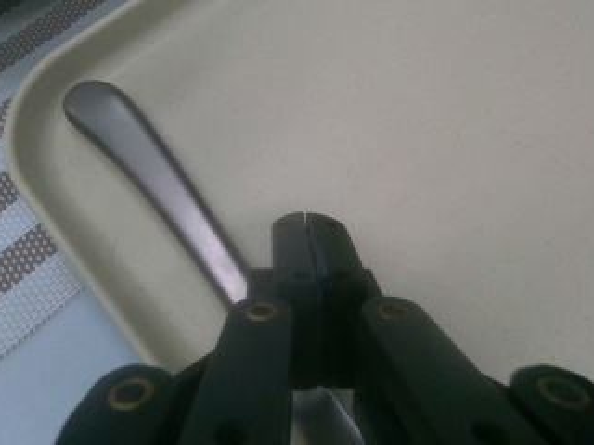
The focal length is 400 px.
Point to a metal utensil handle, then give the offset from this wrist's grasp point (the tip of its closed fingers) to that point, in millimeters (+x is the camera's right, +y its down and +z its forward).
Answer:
[151,175], offset (-44, -22, 3)

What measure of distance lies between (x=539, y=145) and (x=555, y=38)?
0.043 metres

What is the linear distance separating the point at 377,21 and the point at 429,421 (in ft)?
0.436

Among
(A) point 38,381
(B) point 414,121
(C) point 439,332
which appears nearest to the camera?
(C) point 439,332

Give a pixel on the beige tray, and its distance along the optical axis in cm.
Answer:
[466,139], 13.2 cm

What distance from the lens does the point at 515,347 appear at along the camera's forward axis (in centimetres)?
11.5

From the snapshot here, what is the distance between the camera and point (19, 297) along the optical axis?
11.1 centimetres

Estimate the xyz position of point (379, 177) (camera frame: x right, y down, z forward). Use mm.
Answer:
(25, -14, 127)

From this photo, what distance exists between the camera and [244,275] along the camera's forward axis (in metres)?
0.101

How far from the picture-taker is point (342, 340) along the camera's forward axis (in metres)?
0.079

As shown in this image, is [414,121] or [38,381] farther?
[414,121]

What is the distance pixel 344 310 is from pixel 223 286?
43mm

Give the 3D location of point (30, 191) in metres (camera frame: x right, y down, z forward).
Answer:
(-0.074, -0.008, 0.106)

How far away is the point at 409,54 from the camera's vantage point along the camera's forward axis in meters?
0.139

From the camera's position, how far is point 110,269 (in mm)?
110

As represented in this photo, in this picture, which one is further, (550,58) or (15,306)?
(550,58)

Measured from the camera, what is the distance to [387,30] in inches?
5.58

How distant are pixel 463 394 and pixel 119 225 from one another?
0.099 meters

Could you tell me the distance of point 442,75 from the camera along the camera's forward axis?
13.8 cm
